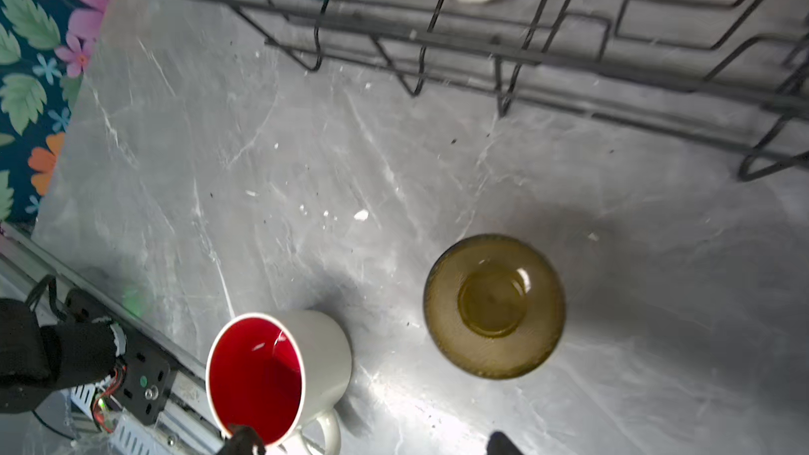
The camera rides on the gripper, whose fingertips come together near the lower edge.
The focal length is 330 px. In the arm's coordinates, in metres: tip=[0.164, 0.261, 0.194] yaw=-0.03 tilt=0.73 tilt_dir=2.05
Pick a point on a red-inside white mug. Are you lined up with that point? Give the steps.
Red-inside white mug: at (281, 360)
Where the gripper would land if lowered straight down: (454, 362)
Gap right in the picture ≈ -0.150 m
Gap up in the picture ≈ -0.004 m
Picture right, in the arm's axes = (cos(yaw), sin(yaw)) = (cos(-0.03), sin(-0.03)) = (1.000, -0.030)
Picture up, in the arm's axes = (-sin(yaw), cos(yaw)) = (0.030, 1.000)
Move = gap right × picture right + gap up × picture up = -0.150 × (1.000, -0.030) + (-0.004) × (0.030, 1.000) = (-0.150, 0.000) m
New position = tip + move = (0.164, 0.261) + (-0.150, 0.000) = (0.014, 0.261) m
Length of the move = √((-0.150)² + 0.000²) = 0.150 m
Lined up (within 0.02 m)? 0.150 ≥ 0.02, so no
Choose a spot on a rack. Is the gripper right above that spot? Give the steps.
Rack: at (624, 48)
Where the gripper would land if lowered straight down: (454, 362)
Gap right in the picture ≈ 0.127 m
Gap up in the picture ≈ 0.208 m
Picture right, in the arm's axes = (cos(yaw), sin(yaw)) = (cos(-0.03), sin(-0.03)) = (1.000, -0.030)
Picture up, in the arm's axes = (-sin(yaw), cos(yaw)) = (0.030, 1.000)
Move = gap right × picture right + gap up × picture up = 0.127 × (1.000, -0.030) + 0.208 × (0.030, 1.000) = (0.133, 0.204) m
New position = tip + move = (0.164, 0.261) + (0.133, 0.204) = (0.297, 0.465) m
Length of the move = √(0.133² + 0.204²) = 0.244 m
Lined up (within 0.02 m)? 0.244 ≥ 0.02, so no
